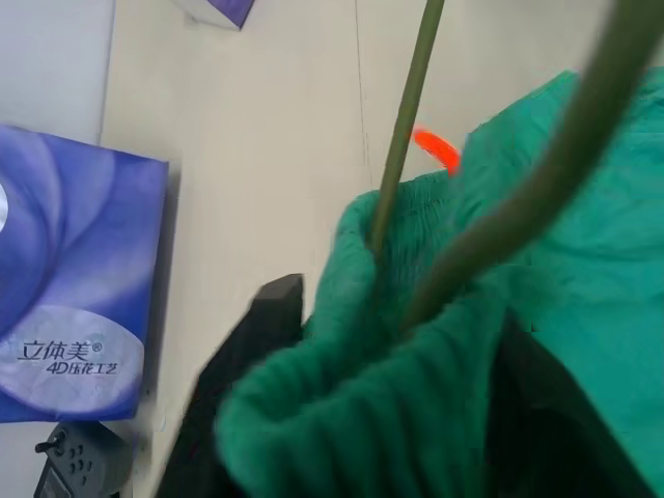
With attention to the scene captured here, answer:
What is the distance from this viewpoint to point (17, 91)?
1.438ft

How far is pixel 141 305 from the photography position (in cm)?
35.0

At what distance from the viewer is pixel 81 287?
328 mm

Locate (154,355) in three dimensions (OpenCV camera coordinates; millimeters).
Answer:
(-164, 97, 377)

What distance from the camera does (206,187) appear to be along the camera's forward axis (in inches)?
14.98

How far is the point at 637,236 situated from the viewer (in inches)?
7.32

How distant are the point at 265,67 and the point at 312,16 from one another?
60 mm

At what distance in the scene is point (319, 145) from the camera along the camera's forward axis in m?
0.312

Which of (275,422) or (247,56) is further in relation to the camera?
(247,56)

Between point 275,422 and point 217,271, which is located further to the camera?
point 217,271

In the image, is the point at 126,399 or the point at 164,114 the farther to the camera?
the point at 164,114

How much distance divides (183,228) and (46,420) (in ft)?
0.617

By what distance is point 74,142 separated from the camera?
34.1 cm

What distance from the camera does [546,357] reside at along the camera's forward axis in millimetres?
77

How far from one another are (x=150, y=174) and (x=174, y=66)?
156mm

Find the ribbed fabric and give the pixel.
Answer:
(416, 343)

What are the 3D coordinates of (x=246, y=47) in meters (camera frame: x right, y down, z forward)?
(-0.080, -0.193, 0.385)

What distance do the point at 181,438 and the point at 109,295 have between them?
312mm
